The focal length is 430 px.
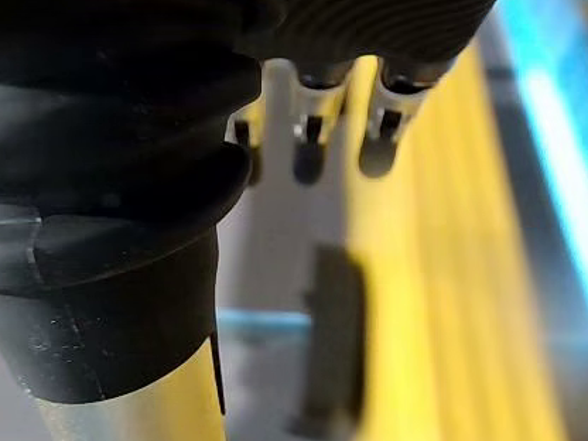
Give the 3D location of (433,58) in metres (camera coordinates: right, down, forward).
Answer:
(0.027, -0.031, 0.085)

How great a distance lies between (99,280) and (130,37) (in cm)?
3.4

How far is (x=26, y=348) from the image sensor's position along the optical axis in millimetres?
66

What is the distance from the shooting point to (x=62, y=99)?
0.047 m

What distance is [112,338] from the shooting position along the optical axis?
68 millimetres

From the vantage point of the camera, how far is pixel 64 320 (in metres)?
0.064

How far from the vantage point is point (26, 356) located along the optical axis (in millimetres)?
67

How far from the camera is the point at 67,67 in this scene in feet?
0.153

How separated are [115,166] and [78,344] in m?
0.033

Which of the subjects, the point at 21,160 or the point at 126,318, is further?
the point at 126,318

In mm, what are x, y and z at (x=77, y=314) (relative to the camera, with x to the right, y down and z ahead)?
(-34, 15, 64)

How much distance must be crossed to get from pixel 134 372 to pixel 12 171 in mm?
42

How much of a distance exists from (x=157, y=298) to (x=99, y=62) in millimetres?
38

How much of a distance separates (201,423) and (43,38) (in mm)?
78

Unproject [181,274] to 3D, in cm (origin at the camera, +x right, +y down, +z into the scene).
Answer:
(-1.9, 0.9, 7.1)

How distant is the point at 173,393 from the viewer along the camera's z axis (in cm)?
8.0

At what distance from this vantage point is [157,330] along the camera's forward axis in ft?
0.237

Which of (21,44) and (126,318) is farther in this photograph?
(126,318)

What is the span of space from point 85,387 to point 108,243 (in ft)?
0.111

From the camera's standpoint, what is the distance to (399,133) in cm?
14.4
